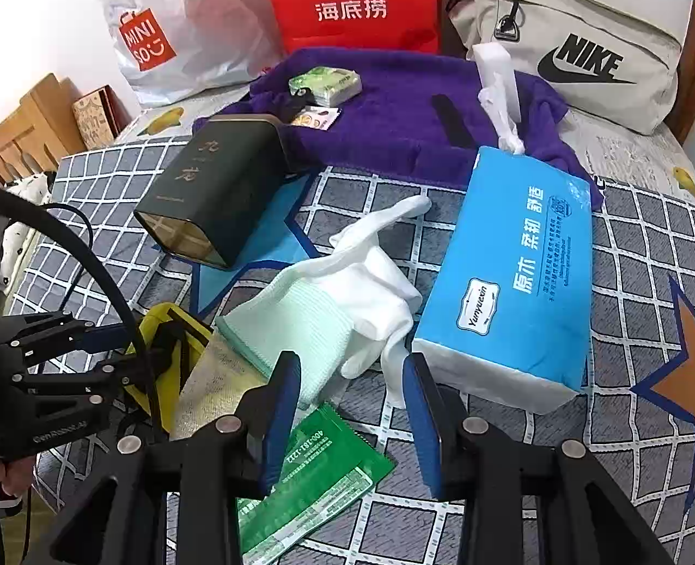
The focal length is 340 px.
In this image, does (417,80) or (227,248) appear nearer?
(227,248)

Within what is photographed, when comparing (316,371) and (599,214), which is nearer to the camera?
(316,371)

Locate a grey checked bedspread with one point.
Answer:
(645, 255)

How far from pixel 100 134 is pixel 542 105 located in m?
0.97

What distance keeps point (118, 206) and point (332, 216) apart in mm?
264

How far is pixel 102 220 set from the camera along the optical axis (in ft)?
1.02

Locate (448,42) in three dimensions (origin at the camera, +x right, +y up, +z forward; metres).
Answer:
(0.147, 0.350, 0.383)

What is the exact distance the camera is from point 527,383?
0.14 m

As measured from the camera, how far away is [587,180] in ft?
0.78

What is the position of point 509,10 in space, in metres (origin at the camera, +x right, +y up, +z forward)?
(0.201, 0.338, 0.277)

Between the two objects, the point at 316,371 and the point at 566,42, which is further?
the point at 566,42

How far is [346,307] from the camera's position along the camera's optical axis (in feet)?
0.57

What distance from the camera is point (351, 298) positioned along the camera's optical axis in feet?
0.58

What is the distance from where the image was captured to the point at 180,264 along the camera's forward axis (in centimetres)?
26.1

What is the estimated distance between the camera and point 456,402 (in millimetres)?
89

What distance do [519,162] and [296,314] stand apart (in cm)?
17.6

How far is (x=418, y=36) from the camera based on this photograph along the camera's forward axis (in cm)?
35.0

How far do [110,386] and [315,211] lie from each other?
7.75 inches

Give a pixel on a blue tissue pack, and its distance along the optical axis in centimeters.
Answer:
[514, 282], 15.1 centimeters
